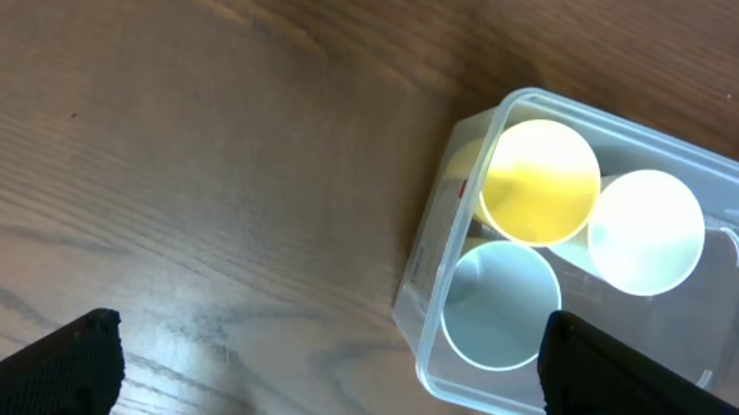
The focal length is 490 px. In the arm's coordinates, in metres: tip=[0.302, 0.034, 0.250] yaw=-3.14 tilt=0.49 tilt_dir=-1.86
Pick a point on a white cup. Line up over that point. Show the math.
White cup: at (638, 247)
Where the gripper would land: (267, 217)
Error right in the image ≈ 0.218 m
Error up in the image ≈ -0.008 m
Image right, in the arm's axes = (cos(yaw), sin(yaw)) = (cos(-3.14), sin(-3.14)) = (-1.000, -0.002)
Image up, in the arm's axes = (-sin(yaw), cos(yaw)) = (0.002, -1.000)
Move = error right × image right + error up × image up = 0.218 × (-1.000, -0.002) + (-0.008) × (0.002, -1.000) = (-0.218, 0.008) m
Goal = tip + move = (0.302, 0.034) + (-0.218, 0.008) = (0.084, 0.042) m
Distance to move = √((-0.218)² + 0.008²) = 0.218 m
Lined up before the move (within 0.02 m)? 0.218 ≥ 0.02, so no
